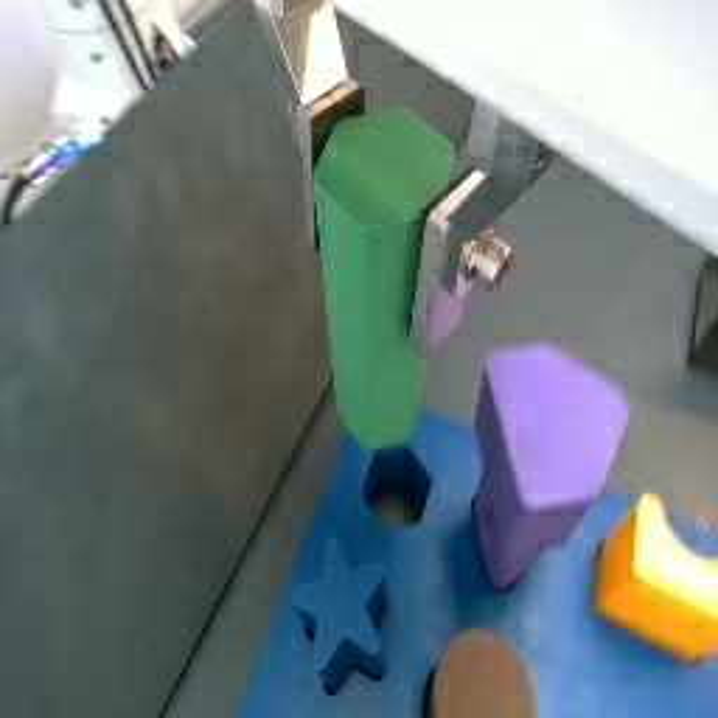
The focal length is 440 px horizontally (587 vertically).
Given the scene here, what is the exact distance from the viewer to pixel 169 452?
28.4 centimetres

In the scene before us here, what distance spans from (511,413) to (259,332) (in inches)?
8.15

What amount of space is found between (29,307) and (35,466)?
6.7cm

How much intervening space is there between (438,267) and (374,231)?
0.018 meters

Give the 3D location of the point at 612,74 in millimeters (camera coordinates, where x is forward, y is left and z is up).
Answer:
(63, -38, 31)

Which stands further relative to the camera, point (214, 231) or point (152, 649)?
point (214, 231)

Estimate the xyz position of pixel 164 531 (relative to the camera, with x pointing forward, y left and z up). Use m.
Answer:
(0.277, 0.118, -0.081)

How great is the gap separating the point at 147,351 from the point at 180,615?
129 mm

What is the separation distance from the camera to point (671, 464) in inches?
12.34

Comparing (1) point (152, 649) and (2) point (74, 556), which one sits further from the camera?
(1) point (152, 649)

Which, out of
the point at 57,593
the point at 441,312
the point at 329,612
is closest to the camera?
the point at 441,312

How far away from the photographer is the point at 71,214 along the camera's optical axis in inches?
10.25

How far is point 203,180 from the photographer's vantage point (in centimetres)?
31.4

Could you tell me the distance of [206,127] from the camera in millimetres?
318

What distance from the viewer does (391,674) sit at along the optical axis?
227mm

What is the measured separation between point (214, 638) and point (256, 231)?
0.716 ft

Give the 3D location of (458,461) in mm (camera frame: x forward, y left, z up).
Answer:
(277, -68, -47)

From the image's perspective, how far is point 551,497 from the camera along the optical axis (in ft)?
0.518

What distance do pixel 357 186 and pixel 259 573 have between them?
24.5 centimetres

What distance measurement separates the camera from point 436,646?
0.758 feet

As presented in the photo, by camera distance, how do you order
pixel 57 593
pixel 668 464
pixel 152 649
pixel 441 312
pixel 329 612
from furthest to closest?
1. pixel 668 464
2. pixel 152 649
3. pixel 57 593
4. pixel 329 612
5. pixel 441 312

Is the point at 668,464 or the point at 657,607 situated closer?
the point at 657,607

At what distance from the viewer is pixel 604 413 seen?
0.171m
